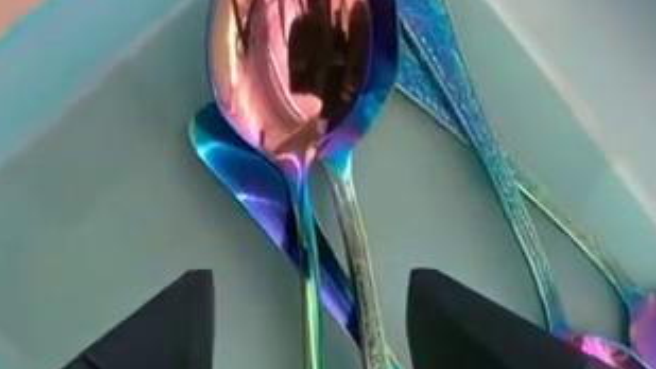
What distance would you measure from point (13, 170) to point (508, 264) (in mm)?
144

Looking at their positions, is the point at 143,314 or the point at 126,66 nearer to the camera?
the point at 143,314

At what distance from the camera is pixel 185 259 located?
183 mm

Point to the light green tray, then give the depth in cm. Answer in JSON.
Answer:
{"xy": [11, 236], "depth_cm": 16.7}

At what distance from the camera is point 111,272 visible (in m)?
0.18

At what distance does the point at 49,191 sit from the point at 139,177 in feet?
0.07

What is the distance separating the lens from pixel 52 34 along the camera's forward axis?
172 millimetres

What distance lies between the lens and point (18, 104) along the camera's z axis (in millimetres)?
169

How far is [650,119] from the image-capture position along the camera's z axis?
0.23 m

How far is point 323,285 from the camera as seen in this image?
191 mm

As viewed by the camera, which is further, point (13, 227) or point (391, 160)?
point (391, 160)

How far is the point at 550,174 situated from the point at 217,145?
0.349 feet

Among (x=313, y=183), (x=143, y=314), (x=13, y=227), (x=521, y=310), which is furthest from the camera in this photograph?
(x=521, y=310)

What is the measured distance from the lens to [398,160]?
205 mm

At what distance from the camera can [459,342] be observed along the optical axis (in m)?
0.09

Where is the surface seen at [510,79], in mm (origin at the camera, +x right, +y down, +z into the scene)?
(55, -32, 218)

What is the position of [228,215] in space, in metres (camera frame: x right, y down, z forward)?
(-0.027, 0.008, 0.187)

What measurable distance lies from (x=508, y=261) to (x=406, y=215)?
36 mm
